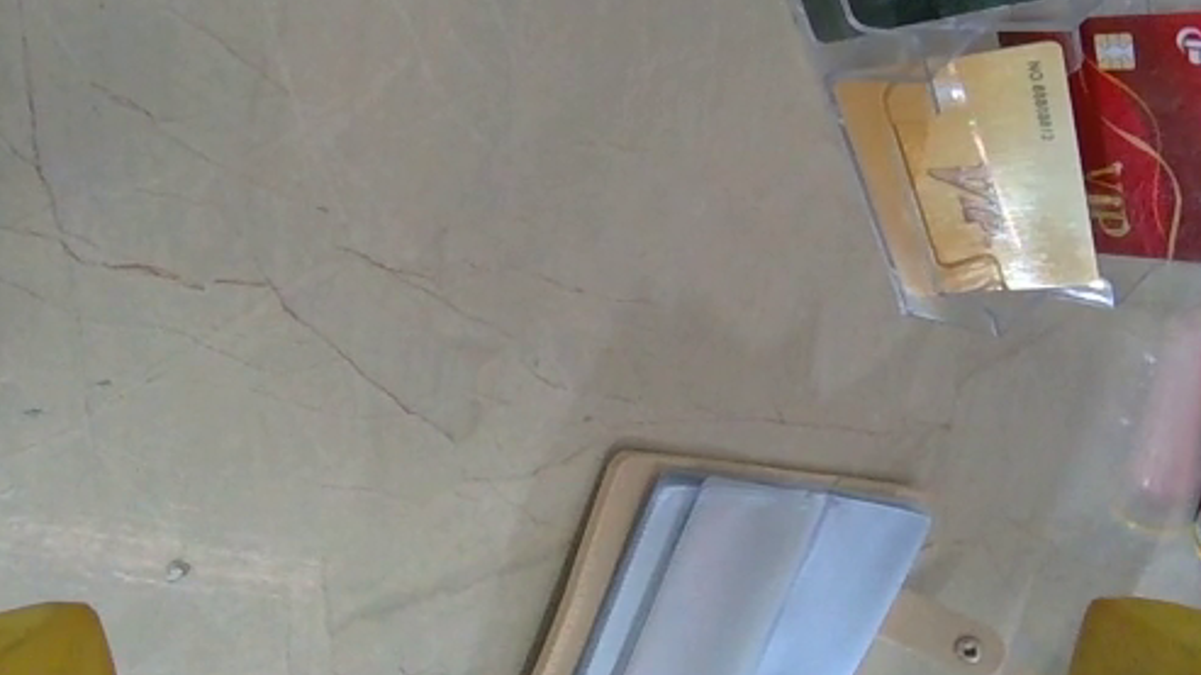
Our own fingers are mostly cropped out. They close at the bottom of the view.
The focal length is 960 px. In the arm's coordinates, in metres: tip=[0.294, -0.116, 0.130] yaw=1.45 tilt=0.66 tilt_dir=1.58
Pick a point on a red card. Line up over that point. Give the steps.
Red card: pixel (1163, 130)
Where the gripper would land: (212, 306)
Offset right in the image ≈ 0.221 m
Offset up in the image ≈ 0.014 m
Image right, in the arm's axes = (cos(yaw), sin(yaw)) = (cos(1.45), sin(1.45)) = (0.121, 0.993)
Image up, in the arm's axes = (-sin(yaw), cos(yaw)) = (-0.993, 0.121)
Move = offset right × image right + offset up × image up = 0.221 × (0.121, 0.993) + 0.014 × (-0.993, 0.121) = (0.013, 0.221) m
Goal = tip + move = (0.294, -0.116) + (0.013, 0.221) = (0.307, 0.105) m
Length of the move = √(0.013² + 0.221²) = 0.221 m
Lined up before the move (within 0.02 m)? 0.221 ≥ 0.02, so no
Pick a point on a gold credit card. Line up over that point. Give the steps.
Gold credit card: pixel (1002, 164)
Where the gripper would land: (212, 306)
Offset right in the image ≈ 0.193 m
Offset up in the image ≈ 0.004 m
Image right, in the arm's axes = (cos(yaw), sin(yaw)) = (cos(1.45), sin(1.45)) = (0.121, 0.993)
Image up, in the arm's axes = (-sin(yaw), cos(yaw)) = (-0.993, 0.121)
Move = offset right × image right + offset up × image up = 0.193 × (0.121, 0.993) + 0.004 × (-0.993, 0.121) = (0.019, 0.192) m
Goal = tip + move = (0.294, -0.116) + (0.019, 0.192) = (0.313, 0.076) m
Length of the move = √(0.019² + 0.192²) = 0.193 m
Lined up before the move (within 0.02 m)? 0.193 ≥ 0.02, so no
